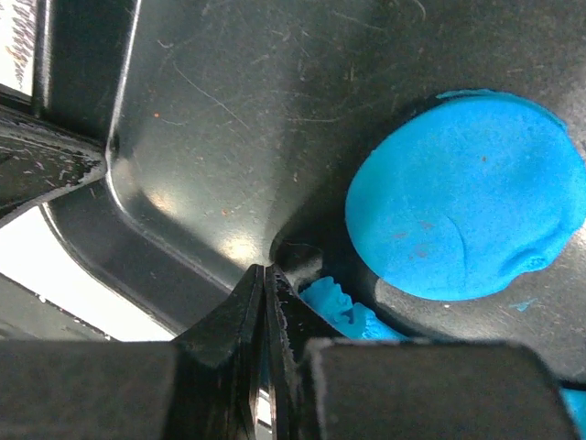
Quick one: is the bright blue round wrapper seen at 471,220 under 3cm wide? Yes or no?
No.
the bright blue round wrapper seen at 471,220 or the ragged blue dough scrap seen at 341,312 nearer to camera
The bright blue round wrapper, I think.
